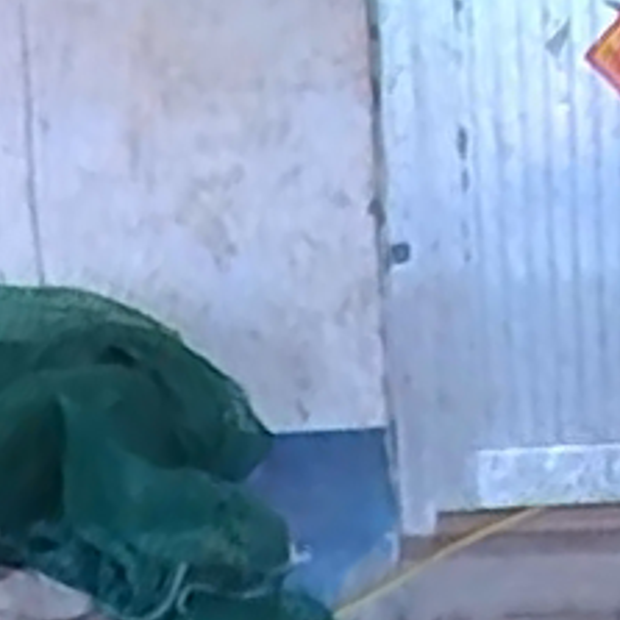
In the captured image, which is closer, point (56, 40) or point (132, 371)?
point (132, 371)

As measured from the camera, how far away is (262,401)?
180.0 cm

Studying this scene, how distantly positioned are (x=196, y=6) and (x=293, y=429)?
1.596 feet

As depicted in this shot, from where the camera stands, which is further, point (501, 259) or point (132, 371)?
point (501, 259)

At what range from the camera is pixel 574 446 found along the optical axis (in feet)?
6.102

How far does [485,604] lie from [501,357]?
323 millimetres

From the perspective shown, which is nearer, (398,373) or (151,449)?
(151,449)

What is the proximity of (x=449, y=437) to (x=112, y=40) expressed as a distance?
2.017 feet

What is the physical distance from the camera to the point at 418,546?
1.891 metres

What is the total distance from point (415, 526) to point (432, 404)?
0.152 metres

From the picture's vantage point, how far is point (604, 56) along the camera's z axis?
1.764m

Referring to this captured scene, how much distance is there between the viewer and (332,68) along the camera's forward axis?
1.739 m

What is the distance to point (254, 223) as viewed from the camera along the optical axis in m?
1.731

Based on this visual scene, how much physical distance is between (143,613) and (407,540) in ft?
1.410

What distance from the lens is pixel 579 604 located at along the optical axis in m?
1.737

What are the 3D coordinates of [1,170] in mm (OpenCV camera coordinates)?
(-344, -153, 1770)

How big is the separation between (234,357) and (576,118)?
1.583ft

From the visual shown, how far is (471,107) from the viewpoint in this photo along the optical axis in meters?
1.877

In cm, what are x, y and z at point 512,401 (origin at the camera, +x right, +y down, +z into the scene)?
(25.1, 11.3, 190.5)

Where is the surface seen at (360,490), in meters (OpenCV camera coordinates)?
(0.058, 0.208, 1.773)

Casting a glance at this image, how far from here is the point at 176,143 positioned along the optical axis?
69.58 inches
